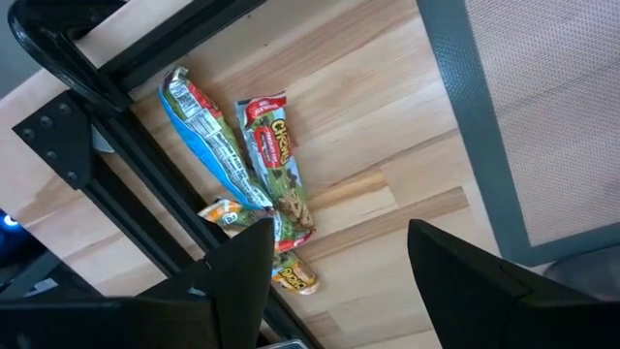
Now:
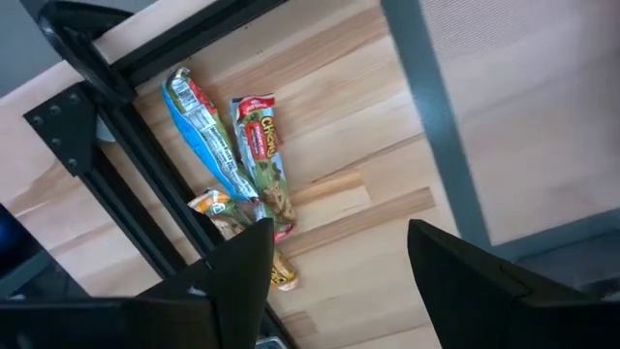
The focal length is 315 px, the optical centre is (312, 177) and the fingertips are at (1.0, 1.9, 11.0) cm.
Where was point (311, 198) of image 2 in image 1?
[330, 202]
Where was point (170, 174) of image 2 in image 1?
[176, 182]
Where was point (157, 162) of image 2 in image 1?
[160, 170]
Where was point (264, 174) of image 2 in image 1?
[279, 181]
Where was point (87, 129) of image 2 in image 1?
[83, 140]
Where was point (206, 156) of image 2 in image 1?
[214, 165]
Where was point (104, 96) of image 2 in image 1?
[94, 105]
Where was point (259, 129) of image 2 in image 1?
[270, 135]
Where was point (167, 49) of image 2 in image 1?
[161, 47]
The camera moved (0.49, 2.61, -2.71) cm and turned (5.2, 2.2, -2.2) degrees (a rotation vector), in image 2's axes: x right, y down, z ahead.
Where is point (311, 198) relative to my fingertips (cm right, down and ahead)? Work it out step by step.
Match in image 1: (330, 202)
Lens distortion: small
Without the rotation = (330, 202) rotated by (-5.2, -2.2, 2.2) degrees = (316, 231)
Shift in y = 231 - 198 = 33 px
Pixels from centre = 231 - 177 = 54 px
Depth = (focal length * move down - pixels from centre * move ahead) / shift = (315 * 2.61 - 54 * (-2.71)) / 33 = (822.15 - (-146.34)) / 33 = 968.49 / 33 = 29.3 cm
Right of the camera = (x - centre x) * depth / focal length = (311 - 312) * 29.3 / 315 = -0.1 cm
Down from the camera = (y - centre y) * depth / focal length = (198 - 177) * 29.3 / 315 = 2.0 cm
Offset = (right, down, depth) - fingertips = (-0.1, 2.0, 29.3) - (1.0, 1.9, 11.0) = (-1.1, 0.1, 18.3) cm
Between the fingers? no
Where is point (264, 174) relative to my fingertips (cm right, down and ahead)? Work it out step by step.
Match in image 1: (279, 181)
Lens distortion: small
Without the rotation = (279, 181) rotated by (-5.2, -2.2, 2.2) degrees = (266, 208)
Shift in y = 208 - 174 = 34 px
Pixels from centre = 208 - 177 = 31 px
Depth = (focal length * move down - pixels from centre * move ahead) / shift = (315 * 2.61 - 31 * (-2.71)) / 34 = (822.15 - (-84.01)) / 34 = 906.16 / 34 = 26.7 cm
Right of the camera = (x - centre x) * depth / focal length = (264 - 312) * 26.7 / 315 = -4.1 cm
Down from the camera = (y - centre y) * depth / focal length = (174 - 177) * 26.7 / 315 = -0.3 cm
Offset = (right, down, depth) - fingertips = (-4.1, -0.3, 26.7) - (1.0, 1.9, 11.0) = (-5.1, -2.2, 15.7) cm
Between the fingers? no
